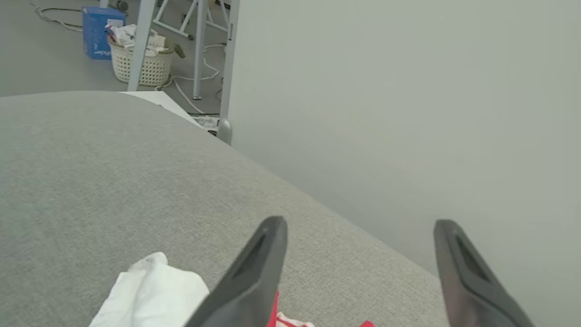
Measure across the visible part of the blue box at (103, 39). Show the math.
True size ≈ 20.7 cm
Opposite edges: (103, 8), (103, 59)
Apparent size = 59 − 8 = 51 px
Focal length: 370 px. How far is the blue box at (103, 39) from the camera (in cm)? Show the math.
Depth = focal length × true size ÷ apparent size = 370 × 20.7 ÷ 51 = 150.2 cm
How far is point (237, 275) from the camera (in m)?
0.09
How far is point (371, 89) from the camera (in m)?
0.62
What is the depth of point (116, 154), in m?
0.43
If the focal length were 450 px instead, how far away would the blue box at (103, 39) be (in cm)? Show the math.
Depth = focal length × true size ÷ apparent size = 450 × 20.7 ÷ 51 = 182.6 cm
